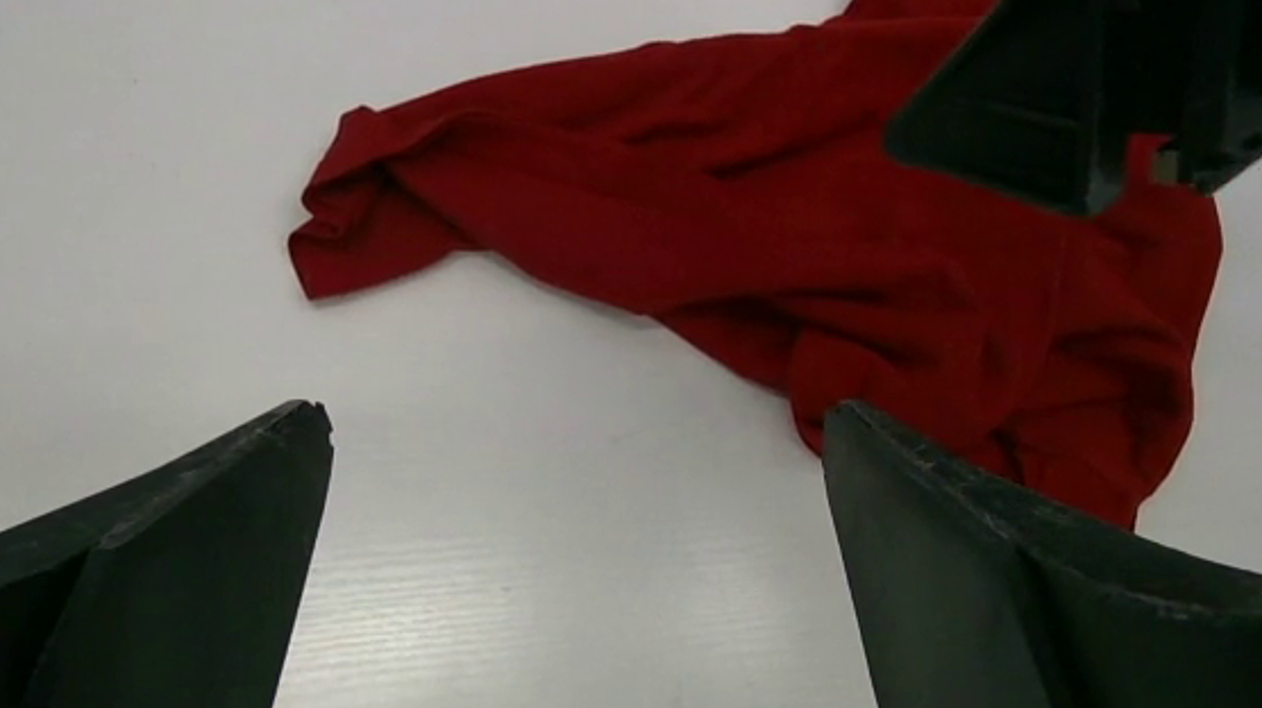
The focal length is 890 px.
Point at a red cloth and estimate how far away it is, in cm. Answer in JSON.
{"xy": [709, 187], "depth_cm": 44.4}
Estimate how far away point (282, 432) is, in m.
0.13
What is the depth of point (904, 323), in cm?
39.2
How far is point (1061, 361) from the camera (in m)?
0.41
